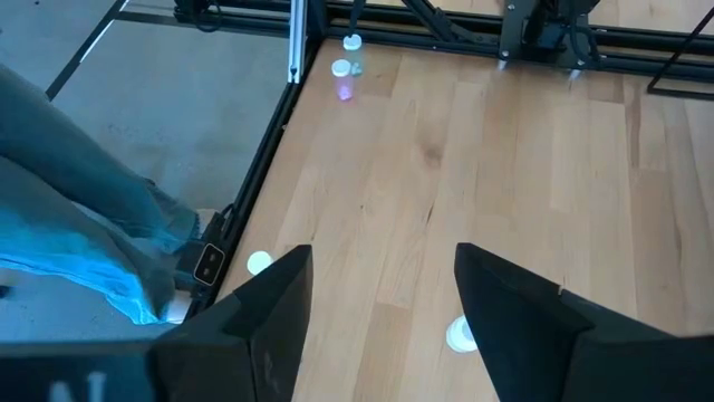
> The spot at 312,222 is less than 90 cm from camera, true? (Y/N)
Y
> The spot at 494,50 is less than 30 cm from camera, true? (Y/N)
N
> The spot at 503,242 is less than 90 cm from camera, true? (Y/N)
Y
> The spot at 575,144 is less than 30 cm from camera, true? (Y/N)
N
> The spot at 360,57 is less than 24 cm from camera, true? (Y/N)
N
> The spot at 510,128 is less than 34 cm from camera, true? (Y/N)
N
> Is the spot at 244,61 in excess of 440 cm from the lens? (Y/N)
N
